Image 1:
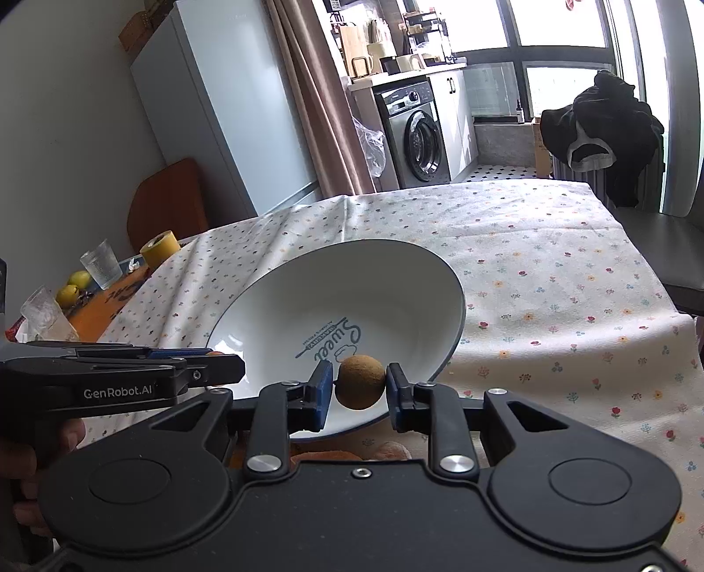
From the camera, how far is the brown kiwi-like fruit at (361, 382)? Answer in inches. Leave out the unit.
5.2
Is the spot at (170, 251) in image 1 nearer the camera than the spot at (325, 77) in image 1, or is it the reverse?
spot at (170, 251) in image 1
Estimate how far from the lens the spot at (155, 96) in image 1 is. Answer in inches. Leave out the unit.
36.7
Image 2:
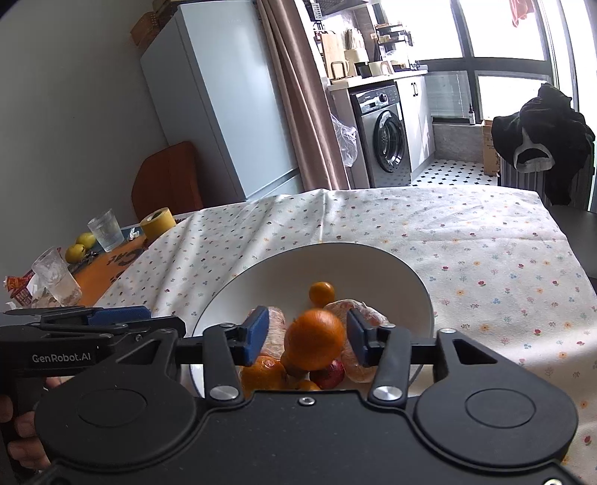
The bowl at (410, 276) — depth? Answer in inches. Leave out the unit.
8.8
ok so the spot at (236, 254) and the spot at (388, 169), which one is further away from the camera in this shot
spot at (388, 169)
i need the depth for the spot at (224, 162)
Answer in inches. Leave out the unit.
40.2
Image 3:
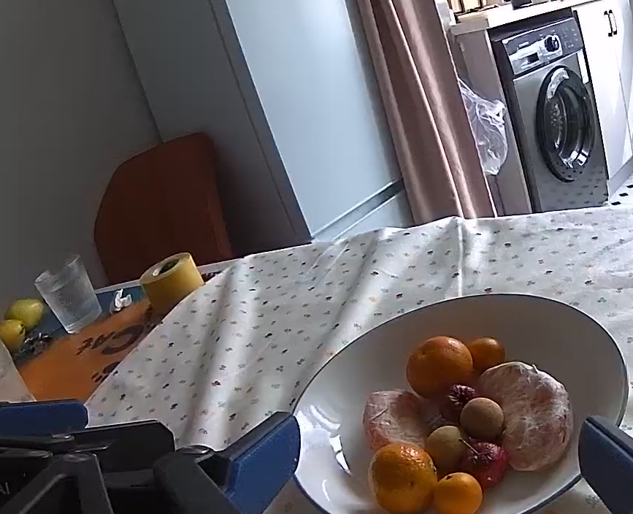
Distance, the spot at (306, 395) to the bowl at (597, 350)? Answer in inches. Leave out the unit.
7.4
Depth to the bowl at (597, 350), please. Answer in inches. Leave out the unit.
11.2
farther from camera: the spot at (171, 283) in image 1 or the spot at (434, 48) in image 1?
spot at (434, 48) in image 1
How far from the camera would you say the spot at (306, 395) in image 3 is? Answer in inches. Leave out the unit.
14.0
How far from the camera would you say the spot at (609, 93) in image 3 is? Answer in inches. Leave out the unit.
79.8
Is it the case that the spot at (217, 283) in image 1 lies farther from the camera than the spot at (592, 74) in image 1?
No.
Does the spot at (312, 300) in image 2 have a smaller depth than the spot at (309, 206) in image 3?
Yes.
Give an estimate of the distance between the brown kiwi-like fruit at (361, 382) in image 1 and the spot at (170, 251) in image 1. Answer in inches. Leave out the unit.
22.4
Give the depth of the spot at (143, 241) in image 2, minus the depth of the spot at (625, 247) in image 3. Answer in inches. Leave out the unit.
6.4
